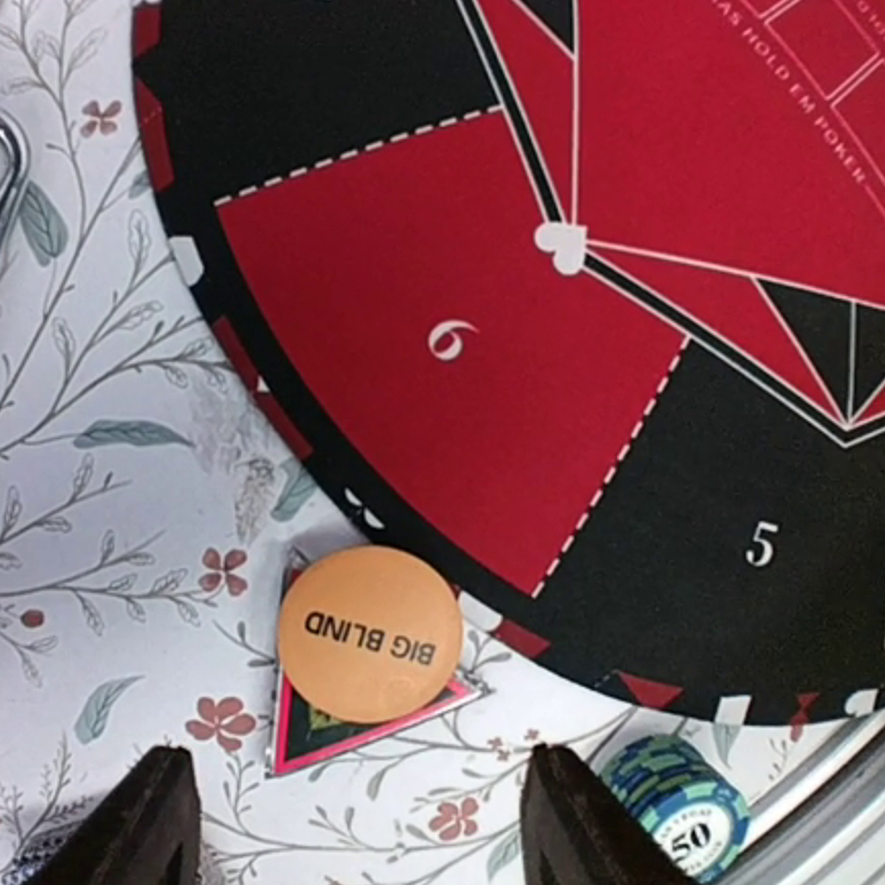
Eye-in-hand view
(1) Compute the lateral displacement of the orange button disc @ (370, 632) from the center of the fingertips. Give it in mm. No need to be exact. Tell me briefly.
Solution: I'd say 2 mm to the right.
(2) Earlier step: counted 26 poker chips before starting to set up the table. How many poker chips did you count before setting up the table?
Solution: I counted 26 poker chips before setting up the table.
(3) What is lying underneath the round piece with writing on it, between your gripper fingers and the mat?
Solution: A dark triangular piece with a pink and silver border is under the round piece.
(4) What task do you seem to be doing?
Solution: Picking up or placing a poker marker
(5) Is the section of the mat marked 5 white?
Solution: No, that section is black.
